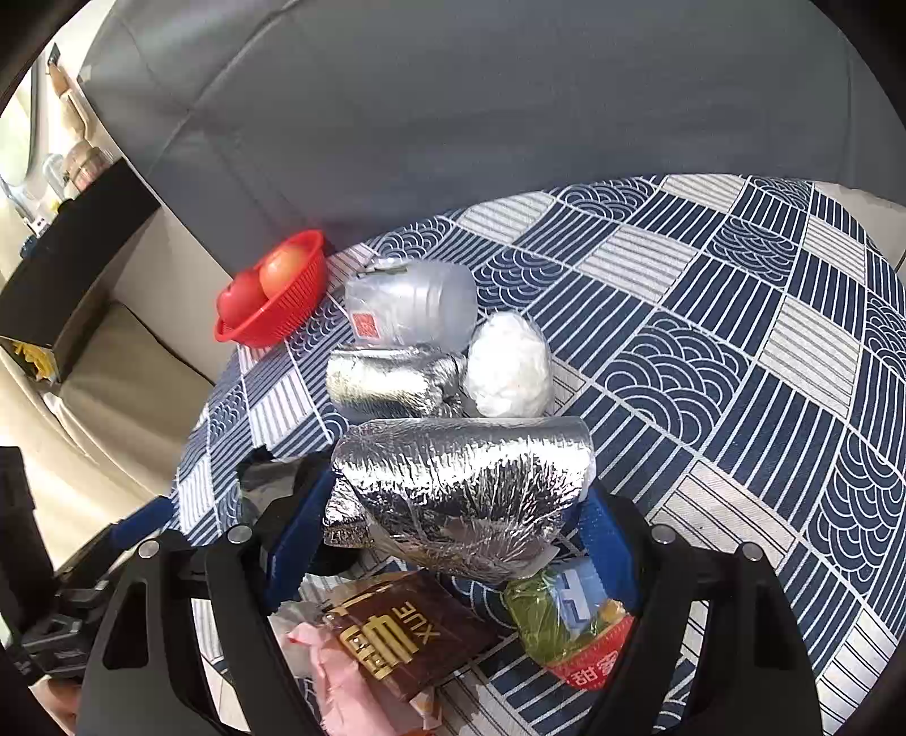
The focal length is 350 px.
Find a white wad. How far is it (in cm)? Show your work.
Location: (510, 368)
Edges: (465, 364), (552, 364)
Size in the image = 552 - 465 = 87 px
Actual size: about 4.4 cm
Depth = focal length * actual size / size in the image = 350 * 4.4 / 87 = 17.7 cm
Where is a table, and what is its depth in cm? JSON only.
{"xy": [708, 351], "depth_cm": 16.2}
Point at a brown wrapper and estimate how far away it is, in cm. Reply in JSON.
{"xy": [397, 634], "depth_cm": 10.9}
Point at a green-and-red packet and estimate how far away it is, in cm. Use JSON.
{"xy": [567, 629], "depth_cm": 10.4}
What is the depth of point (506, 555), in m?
0.097
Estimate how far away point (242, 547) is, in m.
0.065
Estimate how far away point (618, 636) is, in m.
0.096
